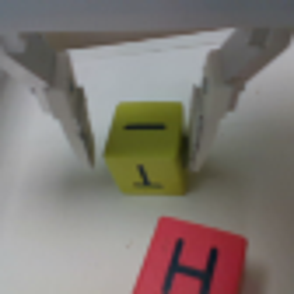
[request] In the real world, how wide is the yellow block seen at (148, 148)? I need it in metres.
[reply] 0.037 metres
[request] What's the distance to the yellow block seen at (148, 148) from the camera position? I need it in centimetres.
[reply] 18.3 centimetres
